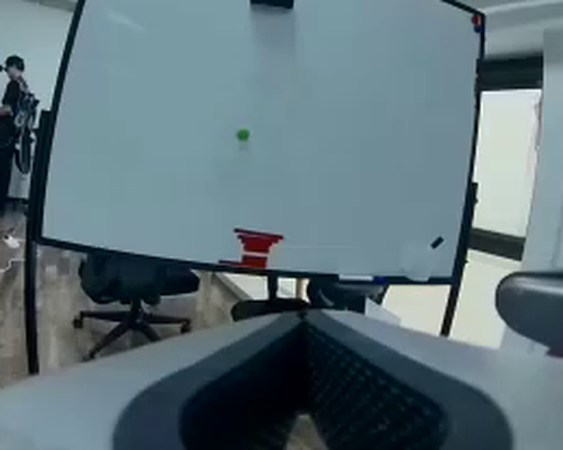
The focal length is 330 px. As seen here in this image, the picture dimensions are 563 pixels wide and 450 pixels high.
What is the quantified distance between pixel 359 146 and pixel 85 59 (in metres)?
0.746

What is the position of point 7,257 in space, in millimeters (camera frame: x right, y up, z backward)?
(-2233, -381, -2320)

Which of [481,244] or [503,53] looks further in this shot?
[481,244]

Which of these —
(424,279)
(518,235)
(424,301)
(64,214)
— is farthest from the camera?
(424,301)

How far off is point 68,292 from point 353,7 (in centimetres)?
242.7

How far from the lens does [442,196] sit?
93.5 centimetres

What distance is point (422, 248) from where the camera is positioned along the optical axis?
95.6 cm

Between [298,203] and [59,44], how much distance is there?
4.375 metres

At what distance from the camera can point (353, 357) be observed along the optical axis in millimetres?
90

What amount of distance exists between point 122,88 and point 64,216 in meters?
0.351

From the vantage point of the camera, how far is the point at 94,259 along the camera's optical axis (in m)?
1.435

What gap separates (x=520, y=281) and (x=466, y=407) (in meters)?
0.101

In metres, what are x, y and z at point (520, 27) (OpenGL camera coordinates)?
(0.966, 0.734, -0.960)

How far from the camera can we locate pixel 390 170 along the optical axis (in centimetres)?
88.2

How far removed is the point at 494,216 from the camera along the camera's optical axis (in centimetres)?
143.9

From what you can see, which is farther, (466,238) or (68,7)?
(68,7)

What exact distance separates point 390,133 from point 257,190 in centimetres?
40.0

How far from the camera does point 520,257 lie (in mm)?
1316

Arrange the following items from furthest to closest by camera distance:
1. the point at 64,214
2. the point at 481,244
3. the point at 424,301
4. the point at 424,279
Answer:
1. the point at 424,301
2. the point at 481,244
3. the point at 424,279
4. the point at 64,214

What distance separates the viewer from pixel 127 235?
2.571 feet

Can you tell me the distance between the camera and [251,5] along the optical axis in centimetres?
70.9

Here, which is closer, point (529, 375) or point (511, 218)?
point (529, 375)

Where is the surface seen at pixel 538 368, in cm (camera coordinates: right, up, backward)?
(6.3, -3.9, -7.0)
